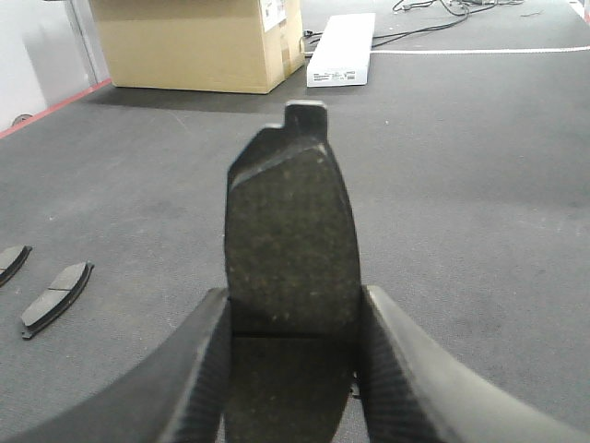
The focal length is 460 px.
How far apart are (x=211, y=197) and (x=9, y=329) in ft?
1.004

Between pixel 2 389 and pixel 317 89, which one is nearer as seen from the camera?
pixel 2 389

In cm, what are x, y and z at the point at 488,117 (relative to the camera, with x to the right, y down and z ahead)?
(36.0, -16.5, 85.1)

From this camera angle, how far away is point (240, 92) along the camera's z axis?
110.2cm

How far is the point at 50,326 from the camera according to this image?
0.496 metres

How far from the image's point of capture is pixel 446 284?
1.610 ft

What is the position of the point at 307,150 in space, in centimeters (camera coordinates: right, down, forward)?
(0.3, -1.4, 11.3)

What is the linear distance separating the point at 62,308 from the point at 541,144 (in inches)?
28.66

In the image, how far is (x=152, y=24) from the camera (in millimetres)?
1080

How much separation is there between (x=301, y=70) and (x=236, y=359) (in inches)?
46.04

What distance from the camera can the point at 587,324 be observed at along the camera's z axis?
430 mm

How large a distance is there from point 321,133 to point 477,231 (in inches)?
19.78

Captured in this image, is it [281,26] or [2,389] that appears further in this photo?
[281,26]

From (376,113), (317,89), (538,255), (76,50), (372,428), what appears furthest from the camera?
(76,50)

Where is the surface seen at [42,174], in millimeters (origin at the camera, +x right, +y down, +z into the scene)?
(-449, -56, 820)

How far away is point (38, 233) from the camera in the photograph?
656 millimetres

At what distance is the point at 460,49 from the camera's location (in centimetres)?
124.5

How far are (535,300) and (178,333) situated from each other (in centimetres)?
45.4

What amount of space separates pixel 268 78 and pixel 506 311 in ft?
2.557

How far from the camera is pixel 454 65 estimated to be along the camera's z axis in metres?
1.128

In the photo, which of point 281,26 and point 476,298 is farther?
point 281,26

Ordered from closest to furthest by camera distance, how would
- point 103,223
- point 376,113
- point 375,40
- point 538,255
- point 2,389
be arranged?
point 2,389 < point 538,255 < point 103,223 < point 376,113 < point 375,40

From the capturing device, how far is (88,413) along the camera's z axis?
0.230 ft
